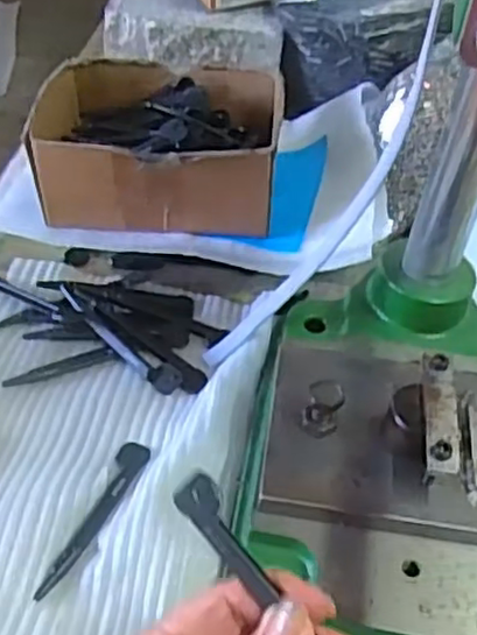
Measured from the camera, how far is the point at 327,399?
1.189ft

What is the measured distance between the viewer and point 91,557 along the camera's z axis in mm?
368

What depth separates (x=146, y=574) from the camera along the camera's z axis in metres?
0.361

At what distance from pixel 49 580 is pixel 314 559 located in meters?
0.127

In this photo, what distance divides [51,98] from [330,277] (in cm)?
23.5

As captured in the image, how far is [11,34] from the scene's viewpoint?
1.704 m

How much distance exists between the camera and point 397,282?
45.1cm

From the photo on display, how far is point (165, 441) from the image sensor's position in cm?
41.9

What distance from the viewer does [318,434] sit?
374mm

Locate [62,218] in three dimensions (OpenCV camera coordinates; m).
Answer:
(-0.119, -0.067, 0.524)

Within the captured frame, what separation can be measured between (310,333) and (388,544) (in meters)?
0.149

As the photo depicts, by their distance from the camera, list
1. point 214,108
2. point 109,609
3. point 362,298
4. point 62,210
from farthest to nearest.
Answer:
point 214,108, point 62,210, point 362,298, point 109,609

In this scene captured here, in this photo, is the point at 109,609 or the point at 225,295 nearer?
the point at 109,609

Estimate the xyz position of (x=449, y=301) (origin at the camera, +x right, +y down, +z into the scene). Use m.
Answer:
(0.125, -0.009, 0.455)

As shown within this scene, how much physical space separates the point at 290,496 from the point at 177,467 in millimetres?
73

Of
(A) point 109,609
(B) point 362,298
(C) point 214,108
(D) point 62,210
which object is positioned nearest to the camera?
(A) point 109,609

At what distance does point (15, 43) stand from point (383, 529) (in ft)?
5.270

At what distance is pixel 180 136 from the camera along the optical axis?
0.516 m

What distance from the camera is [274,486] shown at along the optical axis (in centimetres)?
35.3

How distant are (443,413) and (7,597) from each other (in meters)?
0.223

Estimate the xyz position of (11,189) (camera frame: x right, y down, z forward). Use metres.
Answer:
(-0.163, -0.091, 0.555)

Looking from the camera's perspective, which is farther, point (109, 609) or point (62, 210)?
point (62, 210)

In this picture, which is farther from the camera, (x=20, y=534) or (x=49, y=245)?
(x=49, y=245)
